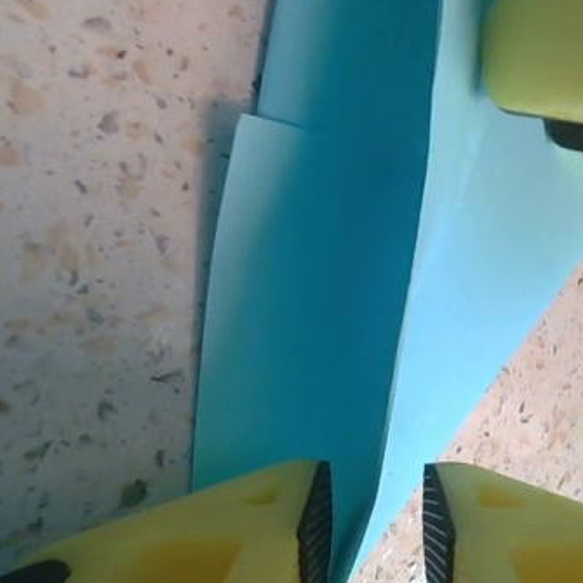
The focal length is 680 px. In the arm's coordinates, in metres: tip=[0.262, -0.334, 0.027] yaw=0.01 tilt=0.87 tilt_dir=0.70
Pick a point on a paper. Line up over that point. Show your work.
Paper: pixel (406, 223)
Going straight down, the gripper lands at: (325, 473)
Error right in the picture ≈ 0.016 m
Error up in the picture ≈ 0.039 m
Picture right, in the arm's axes = (cos(yaw), sin(yaw)) = (cos(0.01), sin(0.01)) = (1.000, 0.010)
Picture up, in the arm's axes = (-sin(yaw), cos(yaw)) = (-0.010, 1.000)
Move = error right · picture right + error up · picture up = 0.016 · (1.000, 0.010) + 0.039 · (-0.010, 1.000) = (0.016, 0.039) m
Target = tip + move = (0.262, -0.334) + (0.016, 0.039) = (0.278, -0.295) m
Distance to move = √(0.016² + 0.039²) = 0.042 m
Lined up already (within 0.02 m)? 0.042 ≥ 0.02, so no
